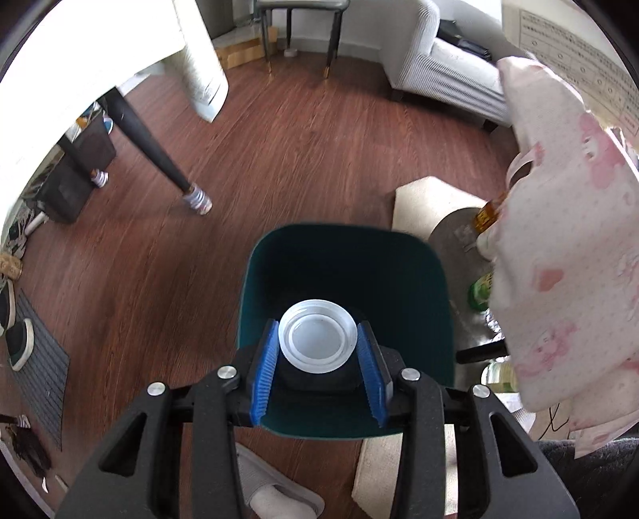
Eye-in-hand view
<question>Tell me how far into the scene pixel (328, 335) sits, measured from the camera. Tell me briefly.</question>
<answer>The distance between the lens and pixel (328, 335) is 0.13 meters.</answer>
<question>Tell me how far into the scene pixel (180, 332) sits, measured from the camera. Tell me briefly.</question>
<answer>The distance between the lens and pixel (180, 332) is 0.47 meters.</answer>
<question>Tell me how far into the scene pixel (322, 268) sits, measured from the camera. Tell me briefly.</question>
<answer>The distance between the lens and pixel (322, 268) is 0.37 meters.</answer>
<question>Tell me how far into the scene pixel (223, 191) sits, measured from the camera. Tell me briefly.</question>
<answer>The distance between the lens and pixel (223, 191) is 0.63 meters.</answer>
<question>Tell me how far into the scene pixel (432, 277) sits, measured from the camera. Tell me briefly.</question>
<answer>The distance between the lens and pixel (432, 277) is 0.27 meters.</answer>
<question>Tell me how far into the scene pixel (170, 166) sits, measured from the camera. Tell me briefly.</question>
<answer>The distance between the lens and pixel (170, 166) is 0.42 meters.</answer>
